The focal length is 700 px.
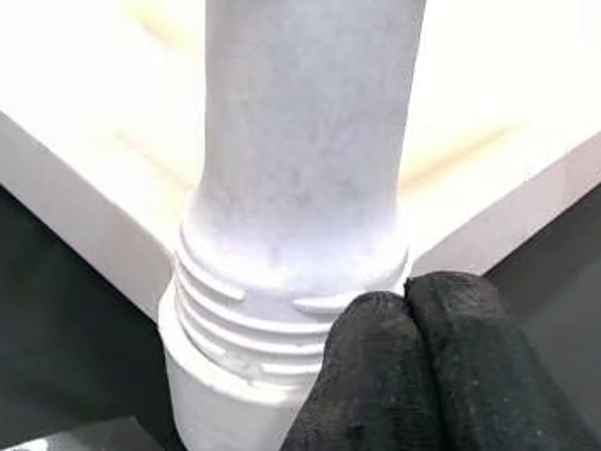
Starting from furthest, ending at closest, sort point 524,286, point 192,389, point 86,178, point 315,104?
point 524,286 > point 86,178 > point 192,389 > point 315,104

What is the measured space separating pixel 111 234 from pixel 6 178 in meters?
0.062

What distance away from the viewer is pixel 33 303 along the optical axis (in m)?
0.213

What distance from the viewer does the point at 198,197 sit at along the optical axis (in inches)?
5.00

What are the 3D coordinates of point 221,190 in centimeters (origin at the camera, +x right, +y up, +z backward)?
(-1.3, 0.6, -11.9)

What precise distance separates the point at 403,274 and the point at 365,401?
0.065 metres

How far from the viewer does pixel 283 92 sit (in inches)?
4.05

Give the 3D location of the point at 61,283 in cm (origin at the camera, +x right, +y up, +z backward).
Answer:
(-7.4, -1.8, -22.1)

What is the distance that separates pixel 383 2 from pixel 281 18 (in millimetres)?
14

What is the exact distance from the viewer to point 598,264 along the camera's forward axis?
253 mm

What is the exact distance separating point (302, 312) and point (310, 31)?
0.158ft

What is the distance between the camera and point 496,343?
72 mm

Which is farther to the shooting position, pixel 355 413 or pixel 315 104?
pixel 315 104

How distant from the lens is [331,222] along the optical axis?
0.116 metres

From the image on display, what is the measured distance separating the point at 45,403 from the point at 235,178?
10.3 cm

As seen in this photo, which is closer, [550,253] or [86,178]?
[86,178]

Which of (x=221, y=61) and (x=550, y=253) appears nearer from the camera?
(x=221, y=61)

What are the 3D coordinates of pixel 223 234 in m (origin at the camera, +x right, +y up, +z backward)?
(-0.013, -0.002, -0.122)

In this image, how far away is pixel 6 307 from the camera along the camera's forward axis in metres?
0.212

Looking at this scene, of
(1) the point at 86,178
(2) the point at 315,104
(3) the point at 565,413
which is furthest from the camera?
(1) the point at 86,178

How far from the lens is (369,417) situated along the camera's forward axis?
0.213 ft

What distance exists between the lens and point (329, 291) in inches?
4.74
